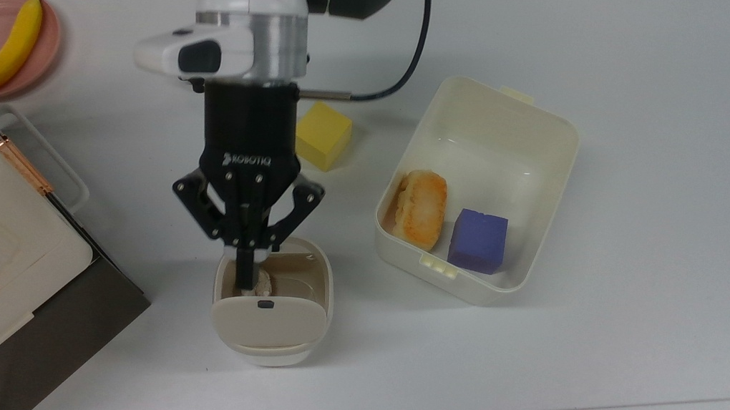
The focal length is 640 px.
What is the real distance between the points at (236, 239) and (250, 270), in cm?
3.0
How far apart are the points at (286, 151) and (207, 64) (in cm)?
9.9
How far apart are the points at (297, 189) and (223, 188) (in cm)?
6.0
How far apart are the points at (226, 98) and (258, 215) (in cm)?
10.0
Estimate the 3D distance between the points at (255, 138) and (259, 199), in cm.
5.7
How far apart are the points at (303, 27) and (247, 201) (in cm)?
14.8
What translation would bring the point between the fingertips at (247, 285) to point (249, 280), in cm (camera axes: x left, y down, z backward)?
-0.3, -0.6, 1.3
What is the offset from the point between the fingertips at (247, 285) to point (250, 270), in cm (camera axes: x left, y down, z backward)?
-0.4, -1.5, 1.5
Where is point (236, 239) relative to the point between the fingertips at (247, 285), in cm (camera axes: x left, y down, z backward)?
0.7, -4.2, 2.1
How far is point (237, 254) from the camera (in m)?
0.541
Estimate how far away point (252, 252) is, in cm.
53.6
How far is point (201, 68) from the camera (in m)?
0.453
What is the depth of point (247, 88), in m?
0.535
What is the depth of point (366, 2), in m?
0.561
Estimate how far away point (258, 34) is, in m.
0.465
